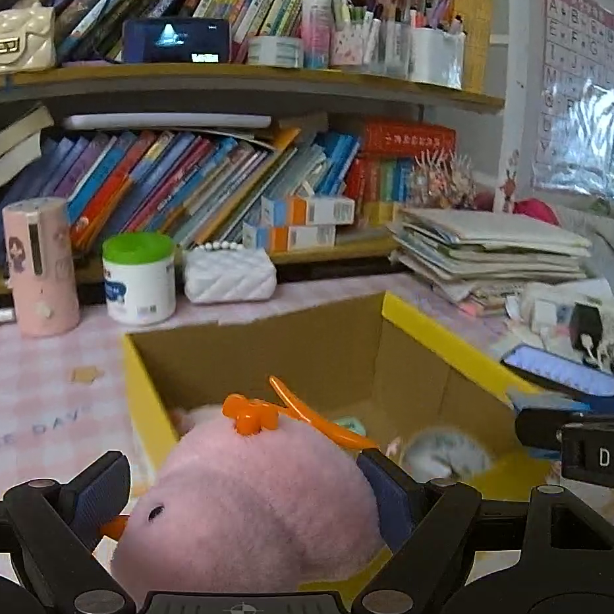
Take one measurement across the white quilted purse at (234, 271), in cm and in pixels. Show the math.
True size ≈ 12.4 cm
Opposite edges: (183, 275), (275, 268)
Apparent size = sqrt((275 - 183)^2 + (275 - 268)^2) = 92 px
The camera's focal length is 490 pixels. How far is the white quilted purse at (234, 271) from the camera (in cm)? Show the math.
Depth = focal length * true size / apparent size = 490 * 12.4 / 92 = 66.0 cm
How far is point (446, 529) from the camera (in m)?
0.08
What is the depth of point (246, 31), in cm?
63.9
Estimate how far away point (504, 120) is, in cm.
76.0
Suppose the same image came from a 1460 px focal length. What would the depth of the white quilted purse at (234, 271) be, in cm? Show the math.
Depth = focal length * true size / apparent size = 1460 * 12.4 / 92 = 196.8 cm
